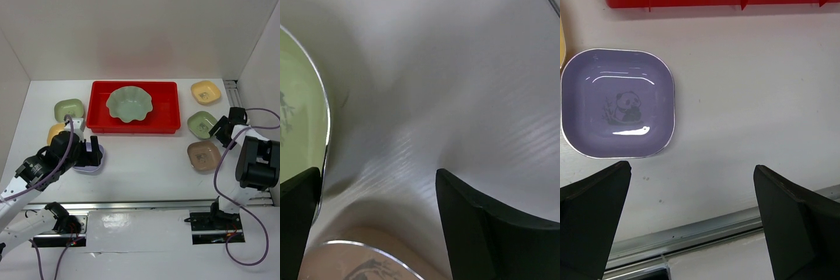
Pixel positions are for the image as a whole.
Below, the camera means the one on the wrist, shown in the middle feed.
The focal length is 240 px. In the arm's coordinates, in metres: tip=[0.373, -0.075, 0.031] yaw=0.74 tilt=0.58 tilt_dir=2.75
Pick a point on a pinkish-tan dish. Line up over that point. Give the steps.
Pinkish-tan dish: at (369, 271)
Spot straight below the gripper: (383, 164)
Error right in the picture ≈ -0.012 m
Error up in the picture ≈ -0.100 m
Picture right, in the arm's axes = (cos(yaw), sin(yaw)) = (cos(0.74), sin(0.74)) = (0.738, 0.674)
Picture up, in the arm's axes = (-sin(yaw), cos(yaw)) = (-0.674, 0.738)
Move = error right × picture right + error up × picture up = -0.012 × (0.738, 0.674) + (-0.100) × (-0.674, 0.738) = (0.059, -0.082) m
Goal = tip + move = (0.373, -0.075) + (0.059, -0.082) = (0.432, -0.157) m
Distance to move = √(0.059² + (-0.082)²) = 0.101 m
Lined up already (within 0.02 m)? 0.101 ≥ 0.02, so no
